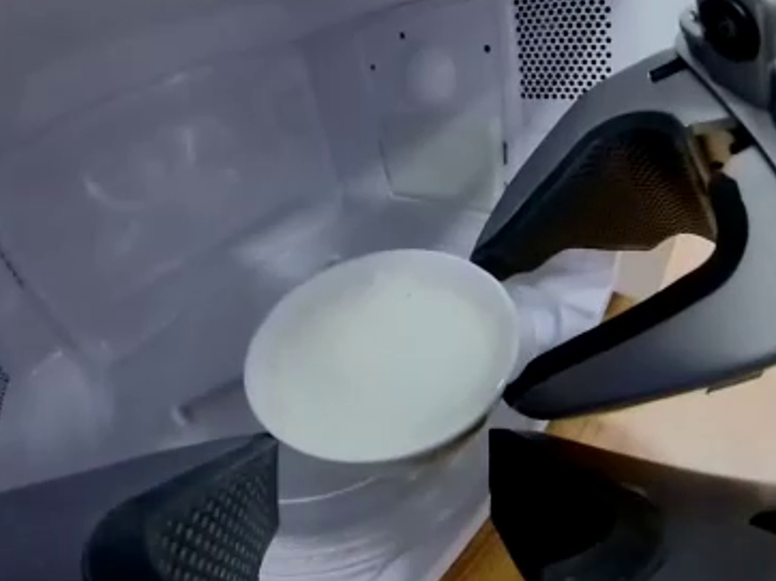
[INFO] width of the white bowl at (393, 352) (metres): 0.091
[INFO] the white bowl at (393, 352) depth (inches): 4.2
